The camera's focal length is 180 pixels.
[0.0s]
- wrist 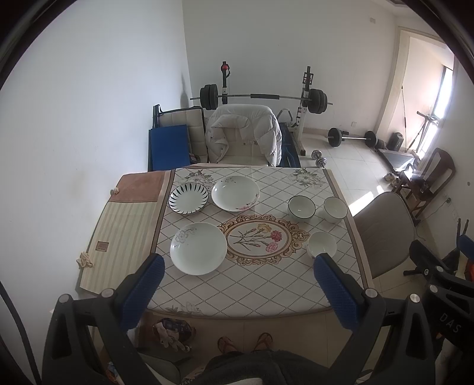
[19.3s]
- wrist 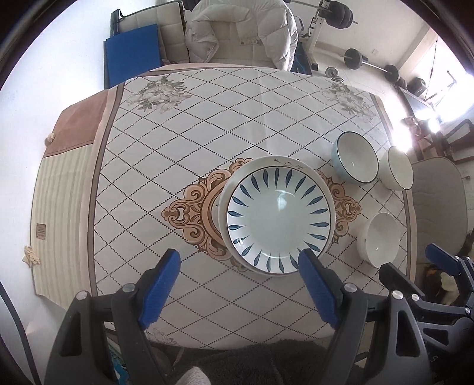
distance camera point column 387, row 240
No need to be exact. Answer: 32 cm
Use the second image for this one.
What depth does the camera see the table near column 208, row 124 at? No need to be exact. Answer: 36 cm
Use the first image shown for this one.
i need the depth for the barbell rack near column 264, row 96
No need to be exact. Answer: 180 cm
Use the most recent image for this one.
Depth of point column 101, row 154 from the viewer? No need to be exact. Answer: 35 cm
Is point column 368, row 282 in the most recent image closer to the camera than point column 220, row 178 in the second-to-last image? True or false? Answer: true
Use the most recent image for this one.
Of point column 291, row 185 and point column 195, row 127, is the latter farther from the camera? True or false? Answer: true
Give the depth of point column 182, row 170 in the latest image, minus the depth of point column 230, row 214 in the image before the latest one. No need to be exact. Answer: -34 cm
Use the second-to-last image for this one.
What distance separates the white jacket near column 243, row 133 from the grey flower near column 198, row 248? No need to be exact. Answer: 97 cm
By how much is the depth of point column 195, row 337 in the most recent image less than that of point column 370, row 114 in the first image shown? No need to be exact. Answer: 181 cm
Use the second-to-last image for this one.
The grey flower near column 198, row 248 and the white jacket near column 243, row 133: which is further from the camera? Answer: the white jacket
